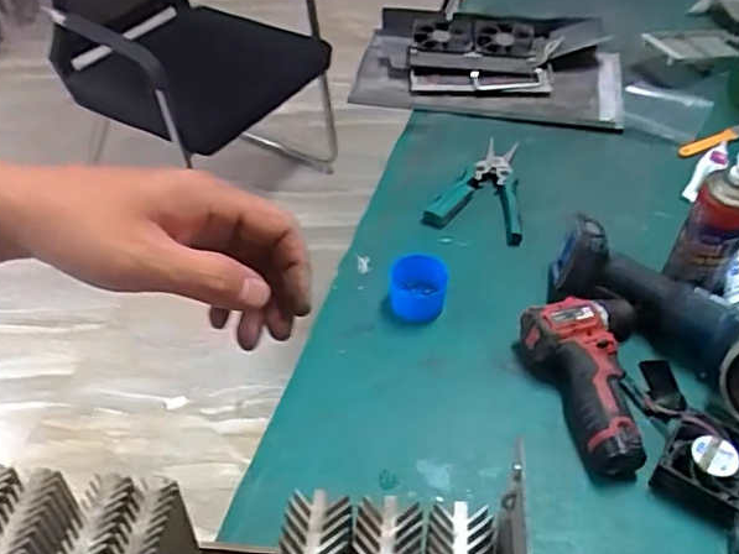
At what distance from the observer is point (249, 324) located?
0.35 m

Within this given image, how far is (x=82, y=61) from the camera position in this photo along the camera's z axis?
186.5 centimetres

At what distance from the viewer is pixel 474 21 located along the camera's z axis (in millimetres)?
1206

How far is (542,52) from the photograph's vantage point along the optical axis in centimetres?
117.4

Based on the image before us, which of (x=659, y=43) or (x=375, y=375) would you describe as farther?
(x=659, y=43)

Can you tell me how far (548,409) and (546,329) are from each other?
8.4 centimetres

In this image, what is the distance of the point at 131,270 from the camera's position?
0.30m

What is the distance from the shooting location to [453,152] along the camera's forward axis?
1039 millimetres

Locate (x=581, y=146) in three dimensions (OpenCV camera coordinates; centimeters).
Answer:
(33.0, -20.4, 109.5)

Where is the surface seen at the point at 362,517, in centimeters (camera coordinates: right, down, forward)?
(-0.3, 9.0, 26.1)

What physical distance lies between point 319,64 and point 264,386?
0.84 m

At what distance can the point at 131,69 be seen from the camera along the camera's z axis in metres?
1.70

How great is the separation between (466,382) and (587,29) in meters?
0.76

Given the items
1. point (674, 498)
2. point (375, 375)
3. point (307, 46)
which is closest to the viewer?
point (674, 498)

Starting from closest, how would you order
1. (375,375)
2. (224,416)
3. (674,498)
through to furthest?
(674,498)
(375,375)
(224,416)

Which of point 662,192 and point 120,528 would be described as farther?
point 662,192

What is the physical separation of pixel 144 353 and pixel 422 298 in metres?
1.16

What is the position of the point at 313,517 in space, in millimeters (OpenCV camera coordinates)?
(-21, 89, 261)

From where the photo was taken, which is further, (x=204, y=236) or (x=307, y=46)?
(x=307, y=46)

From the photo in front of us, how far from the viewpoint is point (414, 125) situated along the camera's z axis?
3.606 ft

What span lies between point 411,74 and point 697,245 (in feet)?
1.93

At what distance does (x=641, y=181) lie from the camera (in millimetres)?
1084

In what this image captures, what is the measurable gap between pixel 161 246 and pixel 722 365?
2.020 feet
